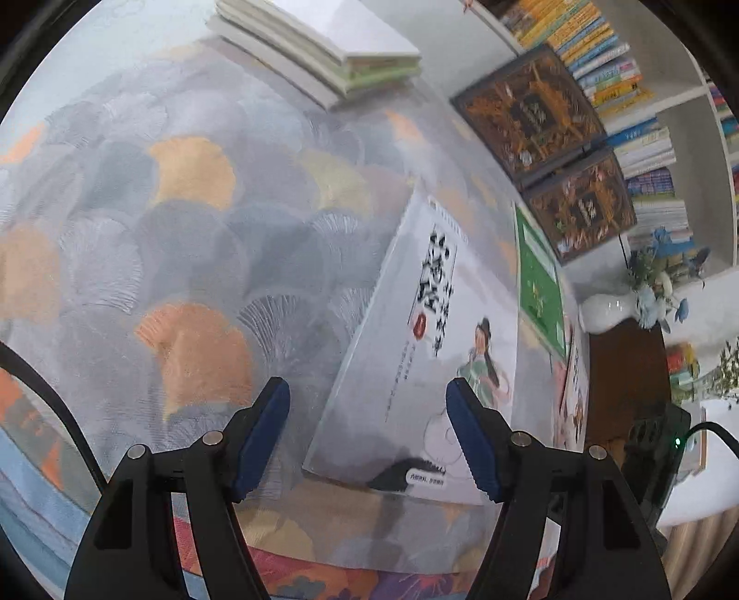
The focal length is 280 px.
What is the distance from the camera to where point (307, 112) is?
16.6cm

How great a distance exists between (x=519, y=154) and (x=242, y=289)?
52.7 cm

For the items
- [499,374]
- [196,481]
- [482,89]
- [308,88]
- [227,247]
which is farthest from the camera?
[482,89]

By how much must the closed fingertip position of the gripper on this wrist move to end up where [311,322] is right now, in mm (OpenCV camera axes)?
(-26, -28, 5)

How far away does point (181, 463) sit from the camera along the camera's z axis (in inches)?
2.40

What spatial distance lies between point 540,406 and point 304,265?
308 millimetres

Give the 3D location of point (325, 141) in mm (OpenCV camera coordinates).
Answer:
(-28, -114, 170)

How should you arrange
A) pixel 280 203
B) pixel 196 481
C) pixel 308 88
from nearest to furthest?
pixel 196 481
pixel 280 203
pixel 308 88

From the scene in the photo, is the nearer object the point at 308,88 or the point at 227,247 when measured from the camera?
the point at 227,247

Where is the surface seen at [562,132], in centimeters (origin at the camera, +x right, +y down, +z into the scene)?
(35.1, -31.4, 34.4)

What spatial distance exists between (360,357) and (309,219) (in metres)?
0.080

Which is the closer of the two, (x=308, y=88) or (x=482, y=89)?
(x=308, y=88)

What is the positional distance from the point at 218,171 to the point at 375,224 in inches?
4.00

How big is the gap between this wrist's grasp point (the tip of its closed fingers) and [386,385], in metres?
0.026

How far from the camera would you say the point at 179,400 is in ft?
0.294

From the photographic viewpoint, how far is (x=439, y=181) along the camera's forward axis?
0.249 metres

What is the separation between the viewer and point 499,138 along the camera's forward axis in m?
0.410

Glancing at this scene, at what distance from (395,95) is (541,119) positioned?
0.300 m

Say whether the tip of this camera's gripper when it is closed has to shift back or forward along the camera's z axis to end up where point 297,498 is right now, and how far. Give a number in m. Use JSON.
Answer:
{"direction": "back", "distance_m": 0.025}

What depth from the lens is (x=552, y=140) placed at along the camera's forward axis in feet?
1.195

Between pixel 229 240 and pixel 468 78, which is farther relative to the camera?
pixel 468 78

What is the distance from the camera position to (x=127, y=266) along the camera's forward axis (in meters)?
0.086

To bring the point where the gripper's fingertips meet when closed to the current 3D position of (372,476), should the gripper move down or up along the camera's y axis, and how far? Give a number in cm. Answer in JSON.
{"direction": "down", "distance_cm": 5.4}

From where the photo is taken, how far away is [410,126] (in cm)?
25.2

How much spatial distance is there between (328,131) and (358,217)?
0.073 m

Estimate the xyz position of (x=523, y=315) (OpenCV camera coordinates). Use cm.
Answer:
(18.1, 0.8, 29.3)

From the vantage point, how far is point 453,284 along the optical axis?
215mm
